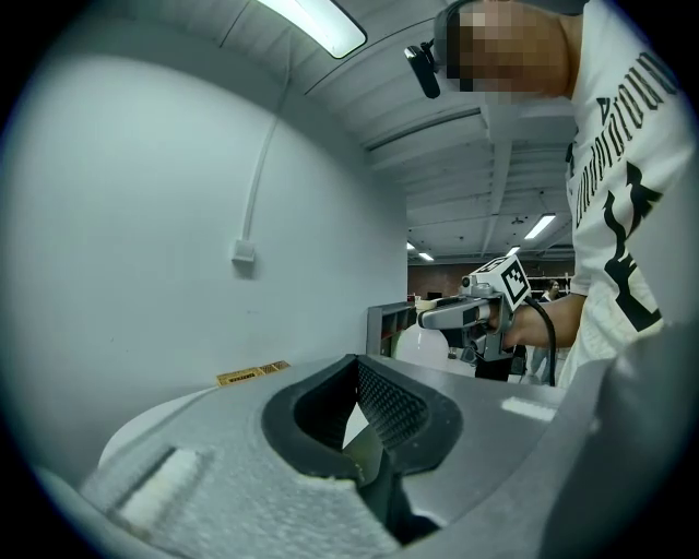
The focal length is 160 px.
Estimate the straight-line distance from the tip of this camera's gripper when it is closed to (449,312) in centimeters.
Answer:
15.1

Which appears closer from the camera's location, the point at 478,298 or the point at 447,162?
the point at 478,298

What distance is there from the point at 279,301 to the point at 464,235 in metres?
4.343

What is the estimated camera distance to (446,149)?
1317mm

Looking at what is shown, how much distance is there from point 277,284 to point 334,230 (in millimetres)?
538

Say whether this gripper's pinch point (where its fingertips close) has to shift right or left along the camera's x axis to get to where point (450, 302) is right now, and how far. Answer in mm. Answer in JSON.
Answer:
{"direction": "right", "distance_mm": 160}

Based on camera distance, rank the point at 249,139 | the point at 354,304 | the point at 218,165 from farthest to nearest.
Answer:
the point at 354,304 → the point at 249,139 → the point at 218,165

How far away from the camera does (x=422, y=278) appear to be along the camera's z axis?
16.066ft

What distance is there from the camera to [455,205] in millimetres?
2357

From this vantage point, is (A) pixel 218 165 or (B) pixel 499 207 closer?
(A) pixel 218 165

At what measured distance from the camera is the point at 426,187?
2037 mm

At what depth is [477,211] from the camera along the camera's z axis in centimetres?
237.0

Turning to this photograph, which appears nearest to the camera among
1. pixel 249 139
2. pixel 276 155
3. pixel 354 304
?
pixel 249 139

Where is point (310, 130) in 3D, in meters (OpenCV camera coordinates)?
(-0.284, -1.019, 0.901)

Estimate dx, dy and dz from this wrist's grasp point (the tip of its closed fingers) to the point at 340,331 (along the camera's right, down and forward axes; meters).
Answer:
(-0.090, 0.330, 1.024)

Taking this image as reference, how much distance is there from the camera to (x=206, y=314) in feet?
1.717

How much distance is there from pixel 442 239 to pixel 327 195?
402.8 centimetres

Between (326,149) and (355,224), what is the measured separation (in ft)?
2.020

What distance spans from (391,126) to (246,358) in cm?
197.0

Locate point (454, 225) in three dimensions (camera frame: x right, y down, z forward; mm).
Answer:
(2181, -1102, 3081)

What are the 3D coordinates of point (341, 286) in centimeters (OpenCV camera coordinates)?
(-7.3, 6.4, 114.8)

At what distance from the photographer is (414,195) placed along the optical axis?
229.3 cm

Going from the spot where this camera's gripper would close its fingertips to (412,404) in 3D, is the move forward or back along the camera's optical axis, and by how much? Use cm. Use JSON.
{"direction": "back", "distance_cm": 4.9}

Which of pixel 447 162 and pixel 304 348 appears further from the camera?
pixel 447 162

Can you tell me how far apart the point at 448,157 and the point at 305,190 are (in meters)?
1.648

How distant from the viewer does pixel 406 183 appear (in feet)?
6.683

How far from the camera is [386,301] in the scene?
1.678m
